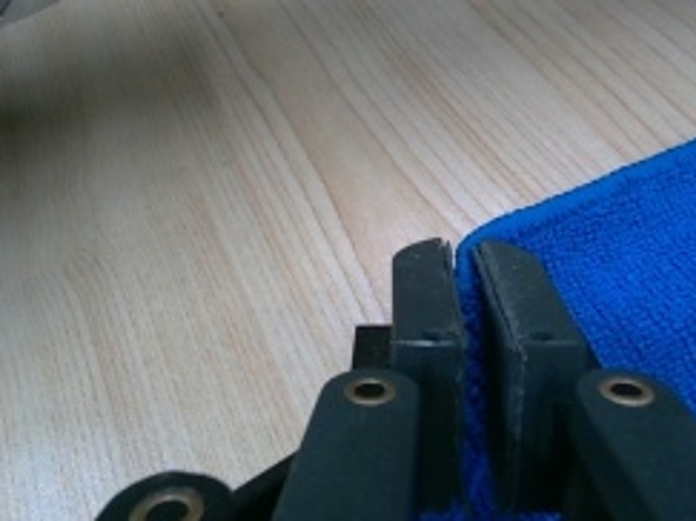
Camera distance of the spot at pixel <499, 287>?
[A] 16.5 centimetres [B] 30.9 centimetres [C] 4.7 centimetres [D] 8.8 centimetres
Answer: D
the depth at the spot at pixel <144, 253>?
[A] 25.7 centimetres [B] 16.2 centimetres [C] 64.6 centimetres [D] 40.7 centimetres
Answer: B
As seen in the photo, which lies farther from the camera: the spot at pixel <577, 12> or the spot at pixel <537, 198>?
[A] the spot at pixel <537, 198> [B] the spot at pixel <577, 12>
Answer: B
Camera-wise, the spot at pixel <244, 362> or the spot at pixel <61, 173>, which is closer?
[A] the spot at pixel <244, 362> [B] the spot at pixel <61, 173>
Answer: A
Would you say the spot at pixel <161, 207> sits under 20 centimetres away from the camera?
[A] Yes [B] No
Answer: A
